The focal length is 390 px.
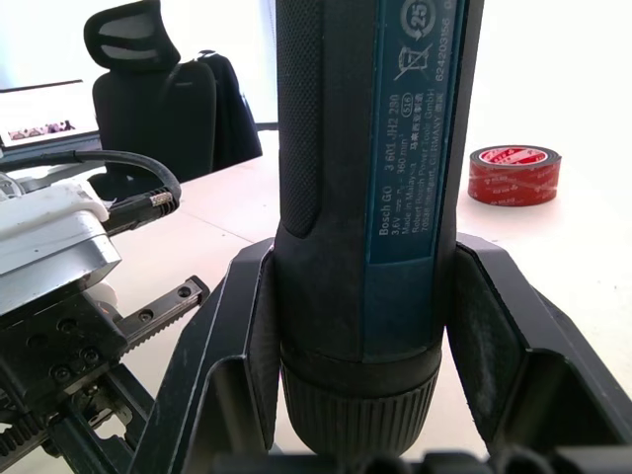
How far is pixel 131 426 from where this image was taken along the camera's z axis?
128 millimetres

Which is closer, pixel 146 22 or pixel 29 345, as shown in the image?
pixel 29 345

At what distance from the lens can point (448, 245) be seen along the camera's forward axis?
7.4cm

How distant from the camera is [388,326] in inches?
2.91

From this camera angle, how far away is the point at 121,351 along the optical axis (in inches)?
5.29

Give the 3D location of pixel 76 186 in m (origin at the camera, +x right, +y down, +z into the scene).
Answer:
(-0.062, -0.012, 0.100)

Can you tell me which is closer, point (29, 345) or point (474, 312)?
point (474, 312)

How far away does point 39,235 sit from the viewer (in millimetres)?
97

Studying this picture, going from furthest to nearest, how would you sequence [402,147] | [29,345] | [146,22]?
[146,22] > [29,345] > [402,147]

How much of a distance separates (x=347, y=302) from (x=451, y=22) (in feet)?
0.163

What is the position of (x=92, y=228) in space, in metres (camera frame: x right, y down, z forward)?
(-0.059, -0.001, 0.102)

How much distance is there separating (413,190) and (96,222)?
84 millimetres

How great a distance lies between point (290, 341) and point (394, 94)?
52 millimetres

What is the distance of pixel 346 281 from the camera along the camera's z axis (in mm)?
71

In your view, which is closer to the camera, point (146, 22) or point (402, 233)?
point (402, 233)

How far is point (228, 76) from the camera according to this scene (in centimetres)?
101.7

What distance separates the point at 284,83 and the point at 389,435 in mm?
75

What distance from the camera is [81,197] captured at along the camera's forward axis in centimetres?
9.9

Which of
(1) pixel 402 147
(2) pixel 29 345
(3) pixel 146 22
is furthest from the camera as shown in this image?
(3) pixel 146 22

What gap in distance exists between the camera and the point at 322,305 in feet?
0.244

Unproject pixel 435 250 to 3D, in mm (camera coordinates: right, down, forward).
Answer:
(22, 3, 72)

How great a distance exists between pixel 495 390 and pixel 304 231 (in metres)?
0.042

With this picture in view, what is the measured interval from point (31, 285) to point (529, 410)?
11.3 centimetres
